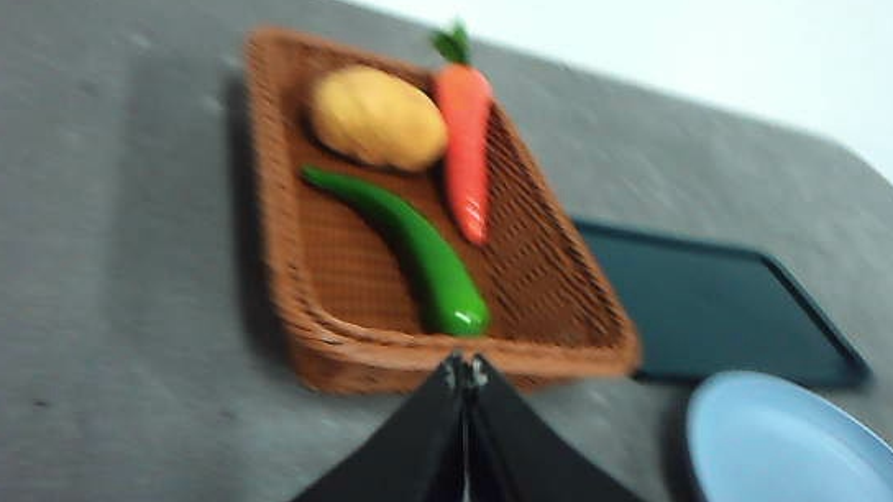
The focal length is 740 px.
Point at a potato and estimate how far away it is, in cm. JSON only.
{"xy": [375, 118], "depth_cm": 47.8}
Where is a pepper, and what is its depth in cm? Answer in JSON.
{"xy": [406, 246], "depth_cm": 42.5}
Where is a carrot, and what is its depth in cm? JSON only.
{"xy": [465, 148], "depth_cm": 50.9}
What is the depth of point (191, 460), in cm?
30.4
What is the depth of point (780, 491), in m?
0.445
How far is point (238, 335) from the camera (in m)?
0.364
